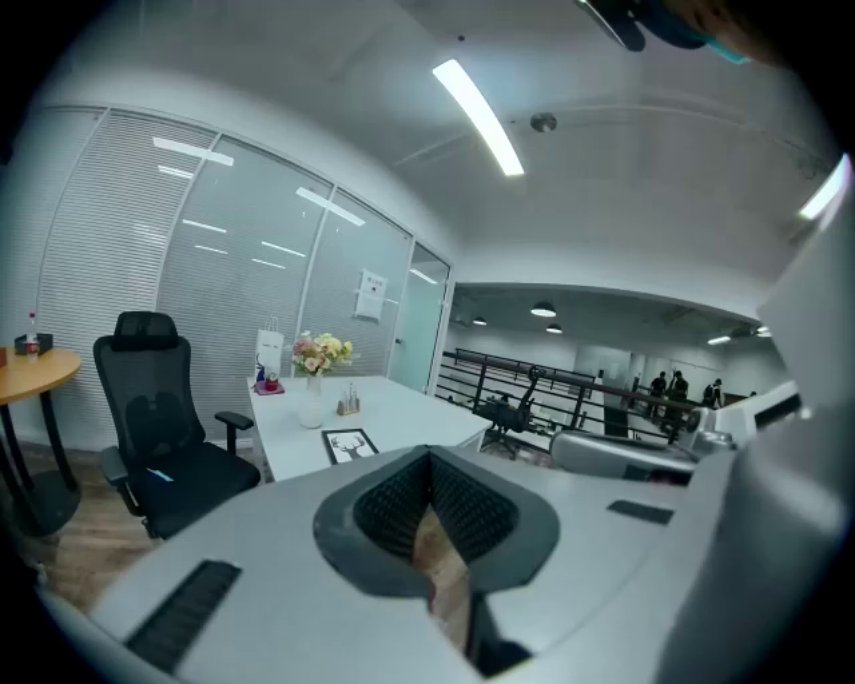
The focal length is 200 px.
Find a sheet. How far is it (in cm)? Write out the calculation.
Location: (370, 291)
Edges: (366, 318), (375, 274)
Apparent size = √((375 - 366)² + (318 - 274)²) = 45 px
True size ≈ 47.0 cm
Distance from the camera = focal length · true size / apparent size = 200 · 47.0 / 45 = 208.9 cm
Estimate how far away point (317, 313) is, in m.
1.62
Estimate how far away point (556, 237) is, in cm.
222.5
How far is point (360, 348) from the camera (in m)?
2.03
